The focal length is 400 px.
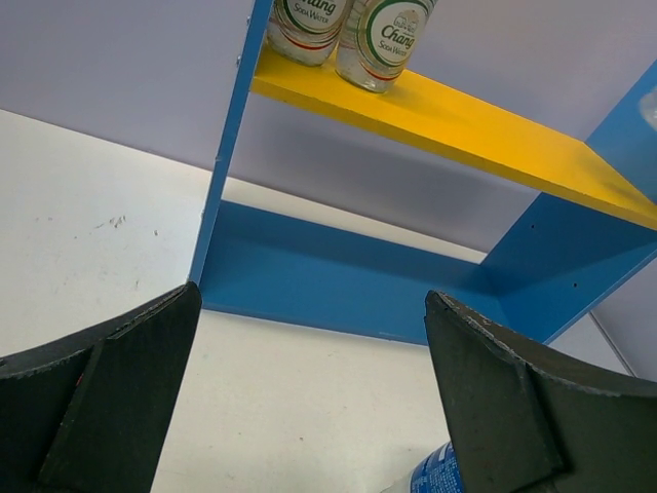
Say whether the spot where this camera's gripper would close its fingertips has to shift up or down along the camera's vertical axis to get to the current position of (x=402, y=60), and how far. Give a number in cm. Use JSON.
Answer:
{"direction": "up", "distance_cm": 18.9}

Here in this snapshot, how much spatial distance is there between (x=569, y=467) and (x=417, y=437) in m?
0.431

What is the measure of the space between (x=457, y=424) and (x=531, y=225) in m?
0.629

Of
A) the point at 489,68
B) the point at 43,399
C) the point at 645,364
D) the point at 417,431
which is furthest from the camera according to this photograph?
the point at 645,364

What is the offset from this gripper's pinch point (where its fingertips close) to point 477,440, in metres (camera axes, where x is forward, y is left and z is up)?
(-0.053, -0.042, -0.028)

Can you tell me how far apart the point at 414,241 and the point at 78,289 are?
53.3 cm

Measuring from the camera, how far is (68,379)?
0.248ft

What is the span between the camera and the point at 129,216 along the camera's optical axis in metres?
0.529

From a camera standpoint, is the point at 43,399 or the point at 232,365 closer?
the point at 43,399

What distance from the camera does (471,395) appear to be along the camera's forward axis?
3.94 inches

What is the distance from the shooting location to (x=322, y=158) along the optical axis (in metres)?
0.662

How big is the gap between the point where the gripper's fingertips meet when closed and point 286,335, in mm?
351

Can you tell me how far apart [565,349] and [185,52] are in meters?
0.756

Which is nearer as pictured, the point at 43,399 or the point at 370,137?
the point at 43,399

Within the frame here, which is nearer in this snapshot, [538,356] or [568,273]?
[538,356]

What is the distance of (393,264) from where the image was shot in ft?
2.144

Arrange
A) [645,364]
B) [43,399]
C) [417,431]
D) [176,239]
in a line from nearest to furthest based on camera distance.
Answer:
[43,399] → [417,431] → [176,239] → [645,364]

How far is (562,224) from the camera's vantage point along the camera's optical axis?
59.9 centimetres

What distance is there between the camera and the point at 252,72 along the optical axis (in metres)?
0.301

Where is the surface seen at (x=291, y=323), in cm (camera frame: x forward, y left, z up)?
(50.0, 4.5, -9.2)

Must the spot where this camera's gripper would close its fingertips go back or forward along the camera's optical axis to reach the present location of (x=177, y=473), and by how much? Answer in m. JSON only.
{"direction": "forward", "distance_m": 0.189}

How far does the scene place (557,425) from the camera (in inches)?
2.48

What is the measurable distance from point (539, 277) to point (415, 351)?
241 mm

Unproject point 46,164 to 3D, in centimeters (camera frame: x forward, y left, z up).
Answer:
(53.9, 38.0, 11.4)

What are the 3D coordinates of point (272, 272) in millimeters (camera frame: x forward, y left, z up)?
(539, 73, -31)

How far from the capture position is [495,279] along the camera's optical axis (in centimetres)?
70.8

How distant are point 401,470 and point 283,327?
204 mm
